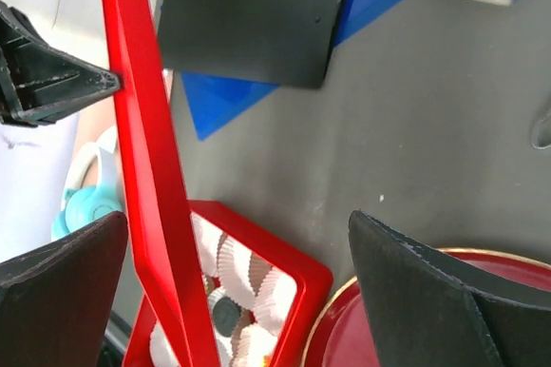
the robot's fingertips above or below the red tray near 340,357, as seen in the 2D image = above
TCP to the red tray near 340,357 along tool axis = 0.4 in
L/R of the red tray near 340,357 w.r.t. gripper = right
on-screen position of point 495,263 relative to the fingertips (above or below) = below
